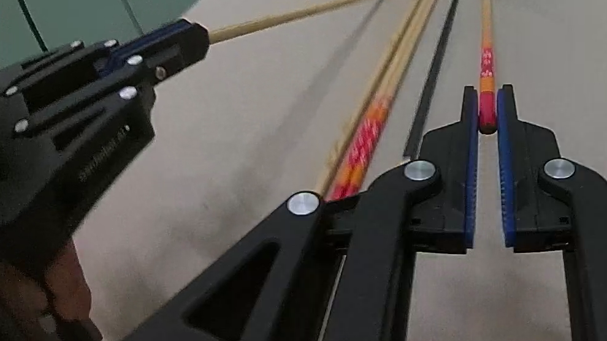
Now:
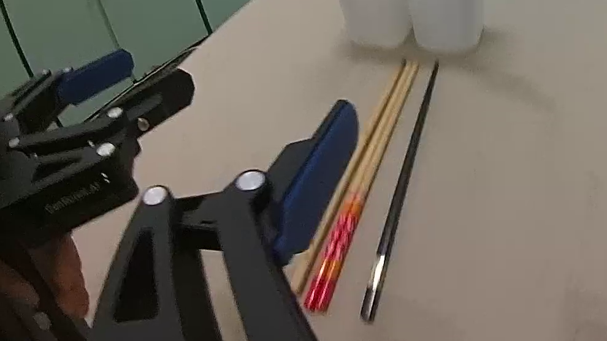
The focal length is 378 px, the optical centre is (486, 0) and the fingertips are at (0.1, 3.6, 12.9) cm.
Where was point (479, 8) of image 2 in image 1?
out of view
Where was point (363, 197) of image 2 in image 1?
[388, 104]
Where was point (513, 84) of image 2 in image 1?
[534, 3]
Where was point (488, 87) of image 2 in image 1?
[510, 6]
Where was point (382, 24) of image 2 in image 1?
out of view
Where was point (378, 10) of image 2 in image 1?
out of view
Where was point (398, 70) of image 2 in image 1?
out of view
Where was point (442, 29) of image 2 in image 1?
out of view
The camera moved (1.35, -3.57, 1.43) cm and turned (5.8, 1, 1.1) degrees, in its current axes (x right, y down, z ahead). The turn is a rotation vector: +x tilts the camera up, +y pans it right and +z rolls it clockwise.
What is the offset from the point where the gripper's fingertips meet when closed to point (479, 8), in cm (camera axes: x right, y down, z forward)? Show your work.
In image 1: out of view, so can't triangulate
Depth ≈ 36.2 cm
Right of the camera = (x - centre x) * depth / focal length = (479 - 486) * 36.2 / 378 = -0.7 cm
Down from the camera = (y - centre y) * depth / focal length = (8 - 0) * 36.2 / 378 = 0.8 cm
From the fingertips = (right, down, depth) - fingertips = (-0.7, 0.8, 36.2) - (0.1, 3.6, 12.9) = (-0.8, -2.8, 23.3) cm
Between the fingers? no
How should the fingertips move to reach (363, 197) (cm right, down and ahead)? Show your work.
In image 1: (388, 104)
Lens distortion: too large to triangulate
Depth ≈ 21.2 cm
Right of the camera ≈ -8.0 cm
Down from the camera ≈ 12.9 cm
From the fingertips = (right, down, depth) - fingertips = (-8.0, 12.9, 21.2) - (0.1, 3.6, 12.9) = (-8.1, 9.3, 8.3) cm
Between the fingers? no
